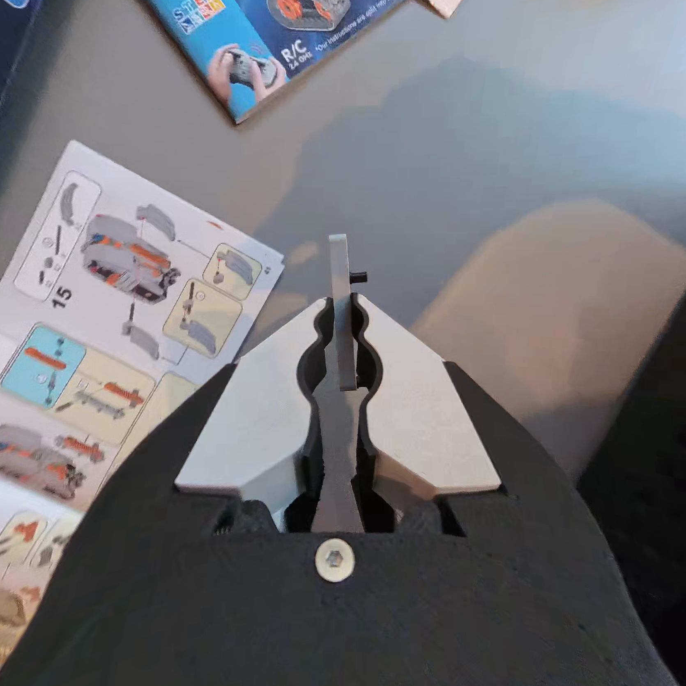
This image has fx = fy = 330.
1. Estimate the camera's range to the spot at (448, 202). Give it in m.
0.192
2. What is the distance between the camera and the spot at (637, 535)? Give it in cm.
20.7
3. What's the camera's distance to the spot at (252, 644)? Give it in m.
0.044
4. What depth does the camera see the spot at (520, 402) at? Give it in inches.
8.4
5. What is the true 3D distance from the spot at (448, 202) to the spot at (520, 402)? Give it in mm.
133
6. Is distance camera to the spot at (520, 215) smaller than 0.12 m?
No.
